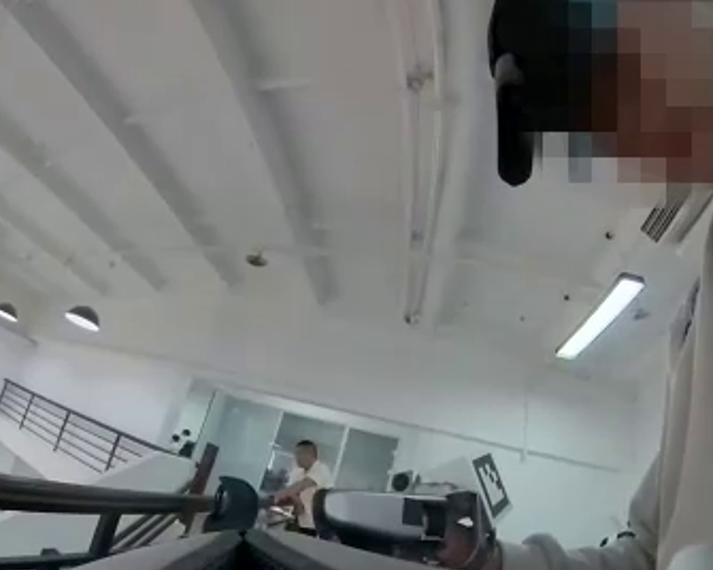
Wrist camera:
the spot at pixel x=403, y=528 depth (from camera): 0.194 m.
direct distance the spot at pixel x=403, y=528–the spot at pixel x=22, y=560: 0.829 m.
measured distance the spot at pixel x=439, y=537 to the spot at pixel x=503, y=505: 0.097 m.
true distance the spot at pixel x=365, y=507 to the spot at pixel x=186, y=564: 0.167 m.
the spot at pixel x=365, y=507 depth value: 0.192 m.
